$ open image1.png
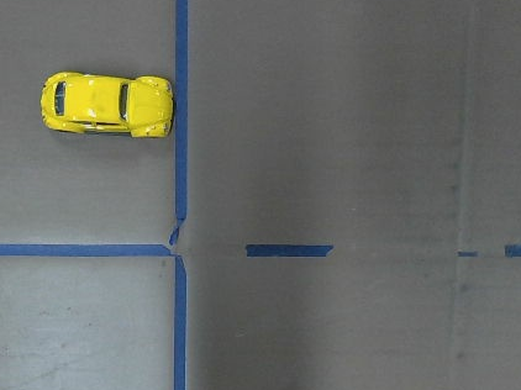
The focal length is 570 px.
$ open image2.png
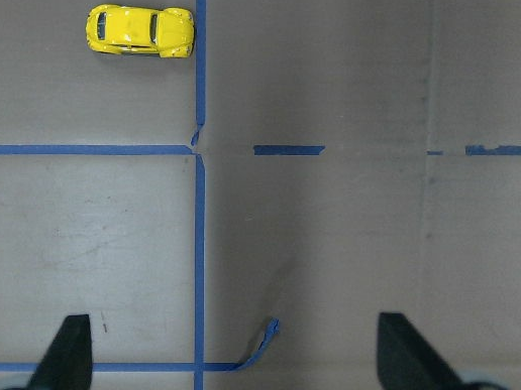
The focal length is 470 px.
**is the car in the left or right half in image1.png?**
left

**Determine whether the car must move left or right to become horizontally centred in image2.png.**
right

